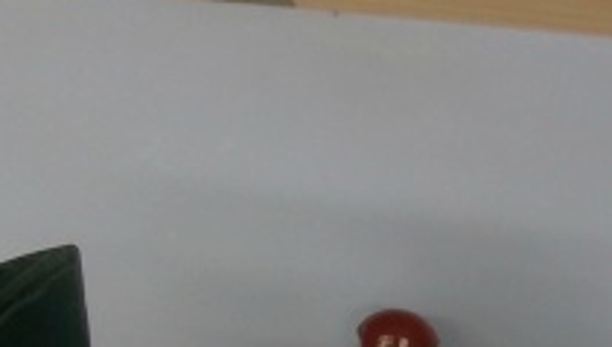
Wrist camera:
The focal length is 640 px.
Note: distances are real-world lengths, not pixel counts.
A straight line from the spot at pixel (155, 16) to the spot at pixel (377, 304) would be 0.16 m long.
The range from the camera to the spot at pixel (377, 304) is 0.18 m.
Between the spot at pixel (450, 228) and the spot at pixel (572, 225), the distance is 0.04 m.
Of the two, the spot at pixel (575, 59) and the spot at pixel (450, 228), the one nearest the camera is the spot at pixel (450, 228).
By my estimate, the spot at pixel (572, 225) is 0.19 m from the camera.
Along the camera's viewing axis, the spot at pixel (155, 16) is 0.27 m out.
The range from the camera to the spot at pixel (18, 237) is 0.21 m.
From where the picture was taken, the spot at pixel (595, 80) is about 0.22 m away.
